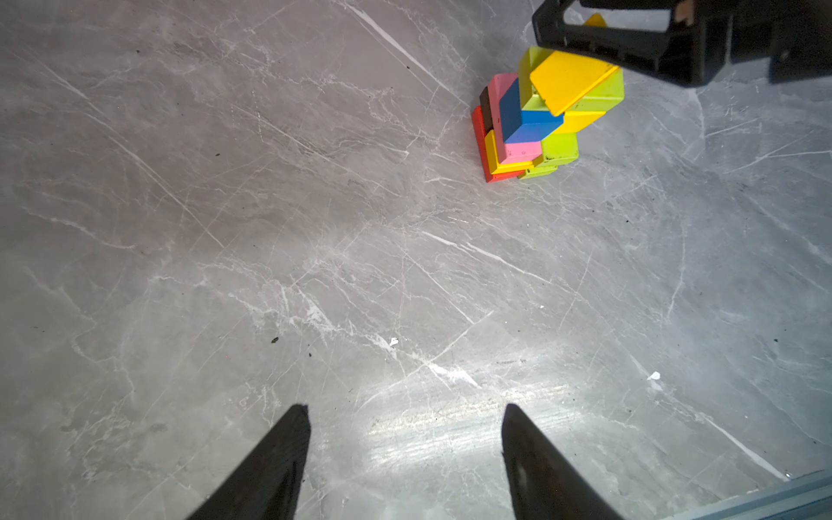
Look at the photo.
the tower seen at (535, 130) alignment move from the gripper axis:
right 92 millimeters; up 70 millimeters
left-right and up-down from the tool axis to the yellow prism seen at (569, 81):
right 94 millimeters; up 96 millimeters
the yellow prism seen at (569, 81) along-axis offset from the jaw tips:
124 millimeters
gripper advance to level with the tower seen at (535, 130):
152 millimeters
